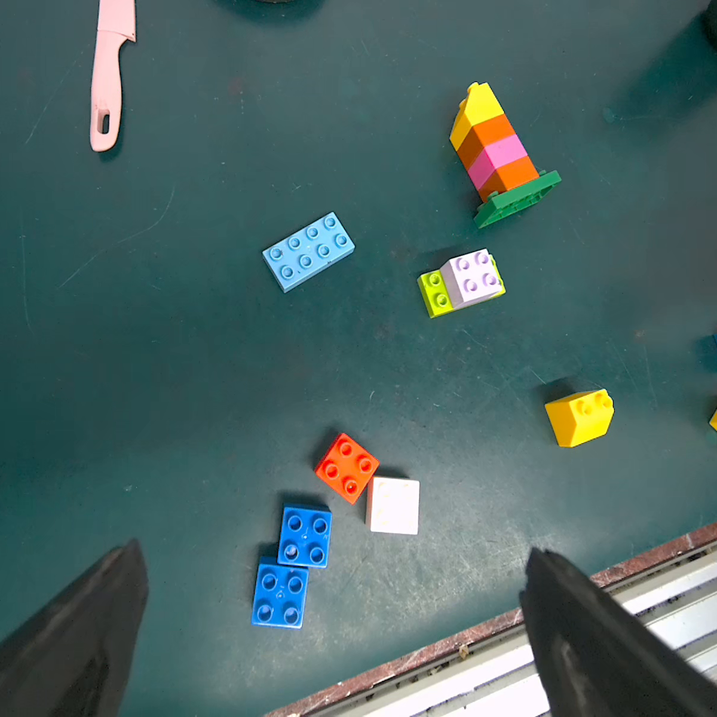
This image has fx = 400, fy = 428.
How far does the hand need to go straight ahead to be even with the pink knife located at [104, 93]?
29.6 cm.
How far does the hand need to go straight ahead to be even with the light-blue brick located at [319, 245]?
23.8 cm.
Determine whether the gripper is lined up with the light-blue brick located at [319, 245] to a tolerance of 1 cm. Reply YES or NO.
NO.
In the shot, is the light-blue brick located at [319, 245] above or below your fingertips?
Above.
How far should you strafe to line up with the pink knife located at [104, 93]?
17.7 cm to the left.
